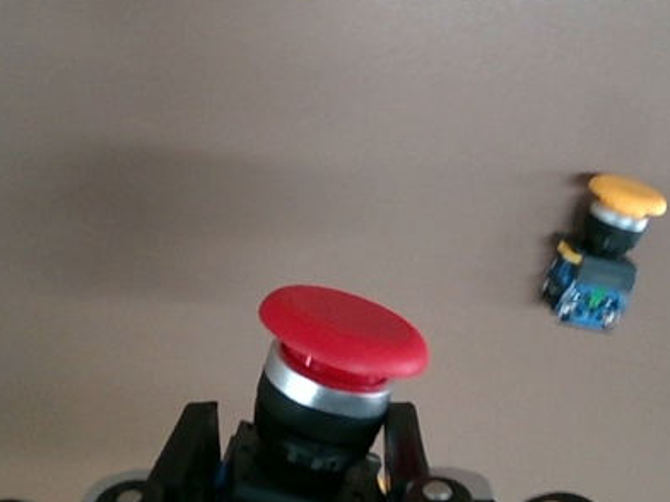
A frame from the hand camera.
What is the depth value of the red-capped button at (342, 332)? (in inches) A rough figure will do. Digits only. 6
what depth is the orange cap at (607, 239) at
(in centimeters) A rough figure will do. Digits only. 33
